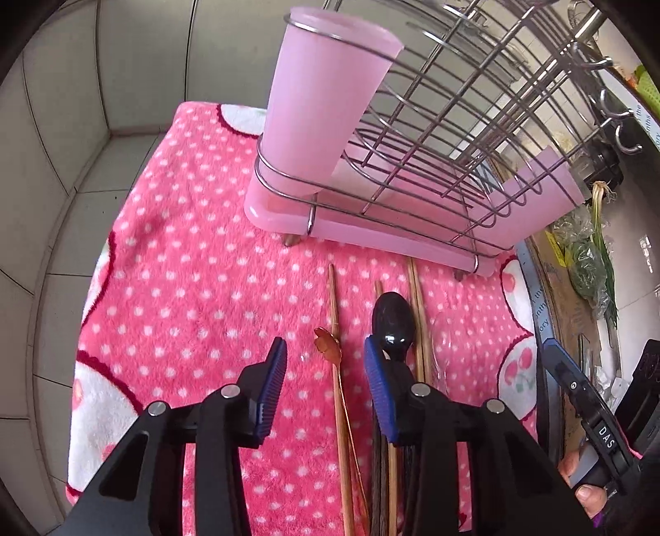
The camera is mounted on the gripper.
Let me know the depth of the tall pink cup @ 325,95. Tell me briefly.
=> Approximately 10.3 cm.
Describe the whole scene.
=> A metal wire dish rack with a pink tray and pink cup-like holders stands on a pink cloth with pale dots. Chopsticks, a black spoon and a small copper-coloured spoon lie in front of it, near the black gripper jaws. At the right there are green vegetables, some in plastic, and part of a hand beside a black device.
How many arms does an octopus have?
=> An octopus has eight arms.
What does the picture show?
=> It shows a gripper's view of a dish rack and some utensils on a pink dotted cloth.
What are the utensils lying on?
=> They are lying on a fuzzy pink cloth with pale dots.
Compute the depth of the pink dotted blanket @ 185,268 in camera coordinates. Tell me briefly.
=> 16.9 cm or so.
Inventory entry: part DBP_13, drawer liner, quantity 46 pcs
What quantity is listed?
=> The listed quantity is 46 pcs.
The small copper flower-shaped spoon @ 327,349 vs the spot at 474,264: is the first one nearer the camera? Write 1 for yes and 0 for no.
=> 1
